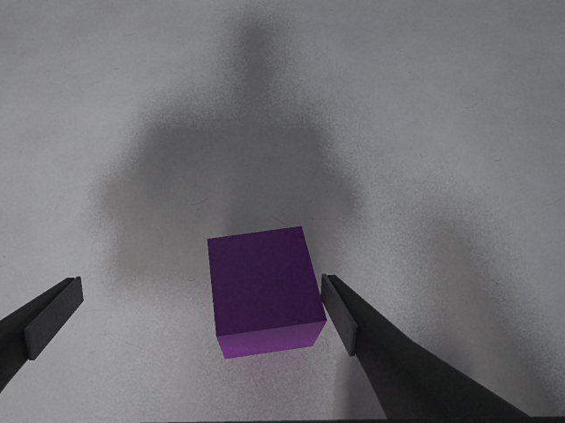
Q: Aligning with the spot at pixel (129, 144). Lateral correction? Vertical correction?
A: The offset is 4.6 cm left and 3.9 cm up.
Q: how far the block from gripper fingers
A: The fingertips are 2.0 cm from the block.
Q: Still short of the spot at pixel (563, 189) after the jaws advance 3 cm straight ahead? Reply YES or NO.
A: YES.
Q: Work out how the tool tip must move in its own frame to touch the spot at pixel (529, 339).
A: 11.6 cm right, 2.5 cm down and 0.8 cm forward in the gripper frame.
Q: Operator question: is the spot at pixel (563, 189) to the gripper's left in this view? Reply YES or NO.
A: NO.
